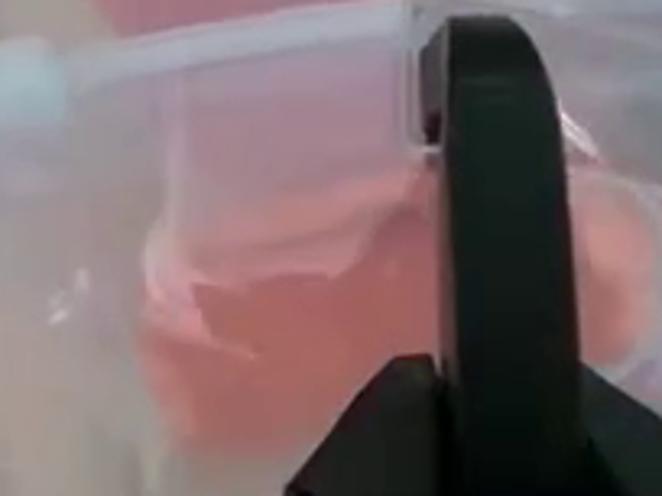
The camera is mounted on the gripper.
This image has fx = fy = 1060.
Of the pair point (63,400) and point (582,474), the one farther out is point (63,400).
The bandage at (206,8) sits 258 mm from the camera.
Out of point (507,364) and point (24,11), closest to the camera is point (507,364).
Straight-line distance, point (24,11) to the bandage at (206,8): 52 mm.
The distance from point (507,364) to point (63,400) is 202 mm.
